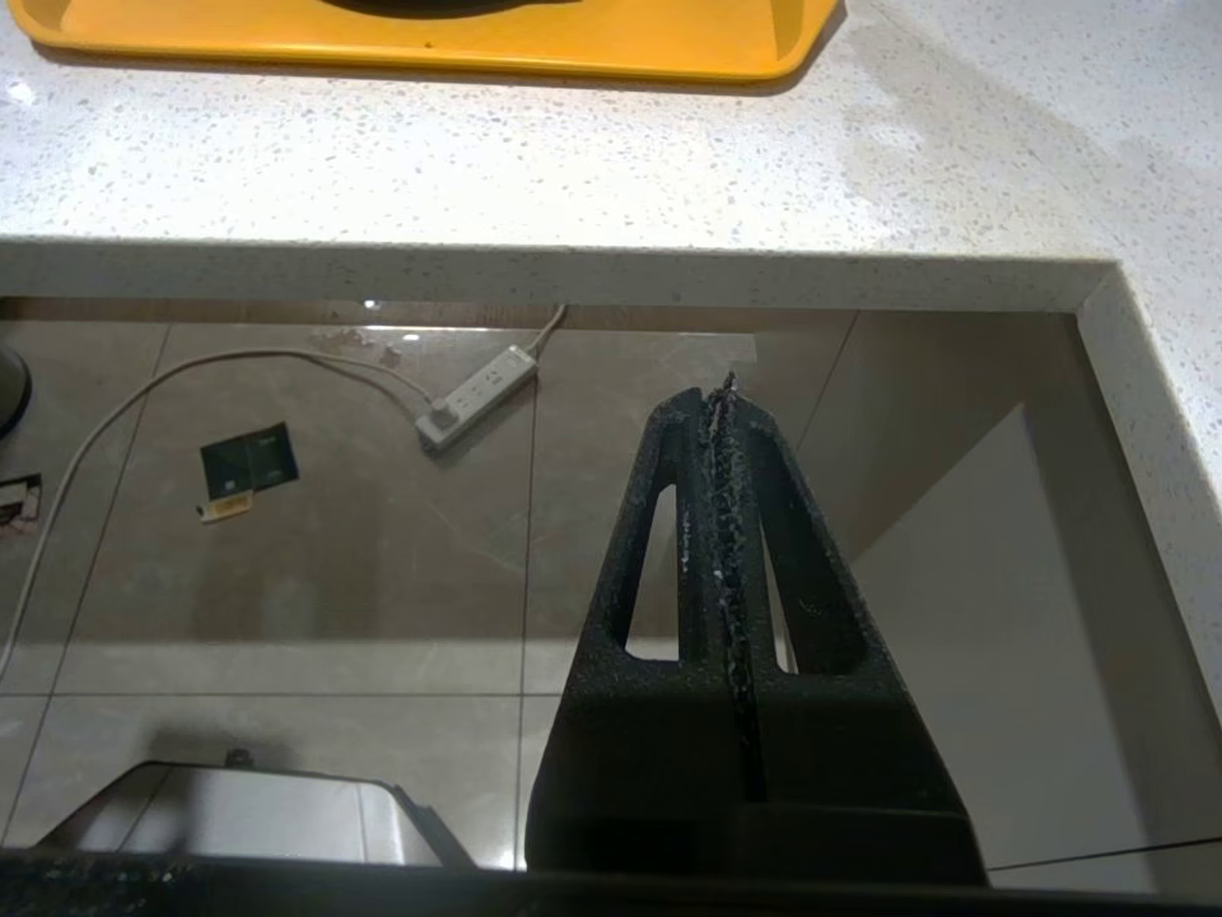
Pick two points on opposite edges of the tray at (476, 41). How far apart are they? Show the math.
Real size: about 36.6 cm
Endpoints: (36, 41), (814, 41)
Size in pixels = 814 - 36 = 778 px
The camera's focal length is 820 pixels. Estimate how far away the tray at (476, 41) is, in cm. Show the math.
Depth = focal length * real size / size in pixels = 820 * 36.6 / 778 = 38.6 cm
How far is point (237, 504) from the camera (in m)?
1.191
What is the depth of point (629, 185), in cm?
36.7
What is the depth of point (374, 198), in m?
0.357
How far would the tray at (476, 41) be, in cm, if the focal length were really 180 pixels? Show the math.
Depth = focal length * real size / size in pixels = 180 * 36.6 / 778 = 8.5 cm
